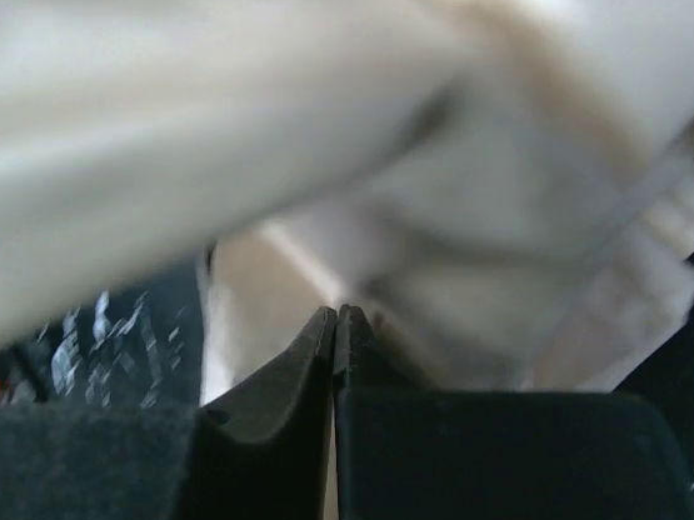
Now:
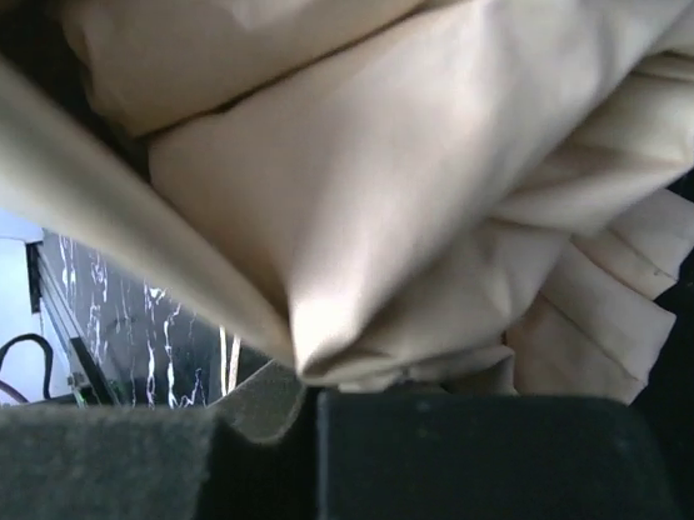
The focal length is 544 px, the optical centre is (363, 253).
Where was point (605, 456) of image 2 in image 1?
on the gripper
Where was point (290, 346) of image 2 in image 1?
moved
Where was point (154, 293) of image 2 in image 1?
hidden
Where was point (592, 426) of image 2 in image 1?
on the gripper
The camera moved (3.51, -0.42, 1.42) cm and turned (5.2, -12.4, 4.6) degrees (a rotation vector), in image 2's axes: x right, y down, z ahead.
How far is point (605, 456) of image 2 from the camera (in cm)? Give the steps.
Match in image 1: it moves with the camera, so can't triangulate
Depth ≈ 3.1 cm
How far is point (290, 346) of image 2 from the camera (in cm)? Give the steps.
Match in image 1: it moved, so can't triangulate
Depth ≈ 7.8 cm
